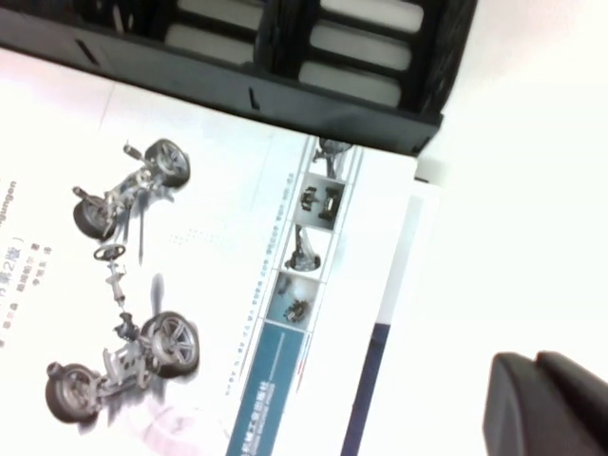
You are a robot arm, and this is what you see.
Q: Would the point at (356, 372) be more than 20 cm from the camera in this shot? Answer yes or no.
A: Yes
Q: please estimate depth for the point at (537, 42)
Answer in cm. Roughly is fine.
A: 36 cm
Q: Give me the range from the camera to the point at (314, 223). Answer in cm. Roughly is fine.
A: 29 cm
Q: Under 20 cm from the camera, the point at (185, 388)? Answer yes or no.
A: No
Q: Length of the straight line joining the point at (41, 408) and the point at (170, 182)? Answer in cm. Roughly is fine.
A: 13 cm
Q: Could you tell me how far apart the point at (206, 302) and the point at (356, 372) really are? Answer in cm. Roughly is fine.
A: 8 cm
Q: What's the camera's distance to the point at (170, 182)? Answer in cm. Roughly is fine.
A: 30 cm
